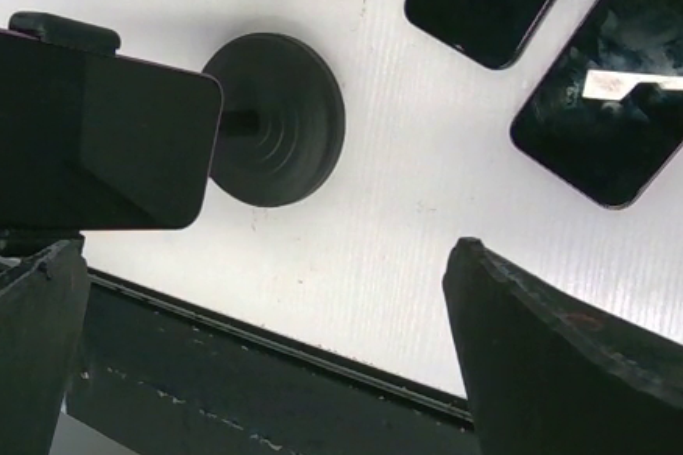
Input: The phone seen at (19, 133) would vanish from the frame earliest under a pan in which direction, left or right?
a. left
b. right
Output: b
Input: If the phone switched sides relative to the gripper, would it end up on the camera's right?
a. no
b. yes
Output: b
